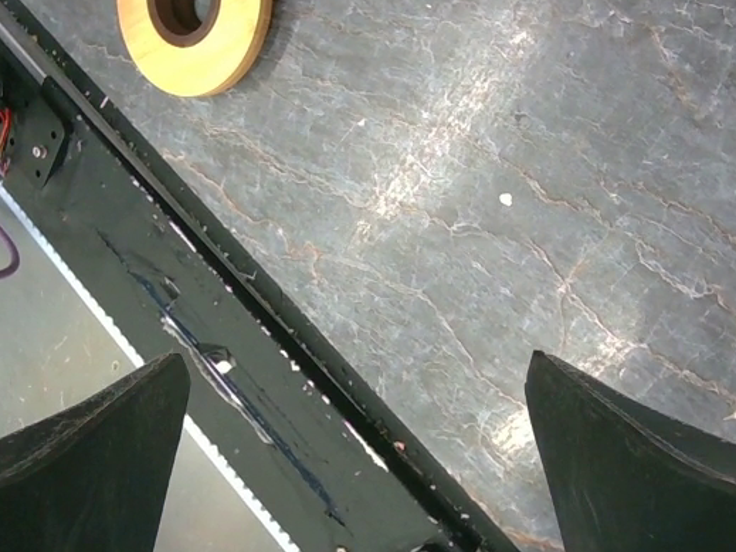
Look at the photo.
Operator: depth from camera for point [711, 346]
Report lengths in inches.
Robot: approx. 11.8 in
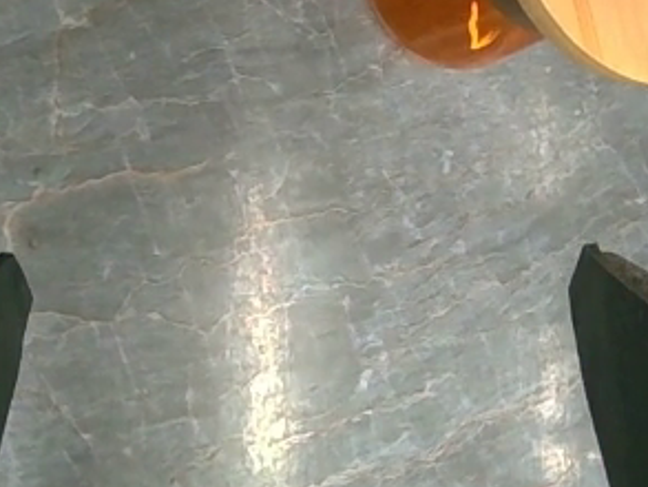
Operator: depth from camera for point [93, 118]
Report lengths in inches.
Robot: approx. 14.6 in
